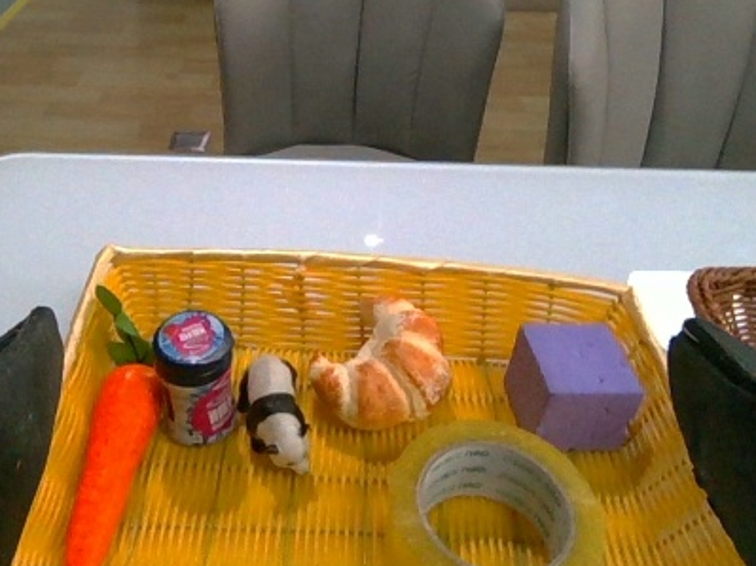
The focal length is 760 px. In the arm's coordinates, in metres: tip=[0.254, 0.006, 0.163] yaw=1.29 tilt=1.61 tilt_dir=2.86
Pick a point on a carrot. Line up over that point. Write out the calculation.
Carrot: at (114, 476)
Where the gripper would land: below the picture
Gap right in the picture: about -0.097 m
Gap up in the picture: about 0.221 m
Picture right, in the arm's axes = (cos(yaw), sin(yaw)) = (cos(1.29), sin(1.29)) = (0.277, 0.961)
Picture up, in the arm's axes = (-sin(yaw), cos(yaw)) = (-0.961, 0.277)
Move = gap right * picture right + gap up * picture up = -0.097 * (0.277, 0.961) + 0.221 * (-0.961, 0.277) = (-0.239, -0.032) m
Target = tip + move = (0.254, 0.006) + (-0.239, -0.032) = (0.015, -0.026) m
Length of the move = sqrt((-0.239)^2 + (-0.032)^2) = 0.241 m
Lined up to begin with (within 0.02 m)? 0.241 >= 0.02, so no
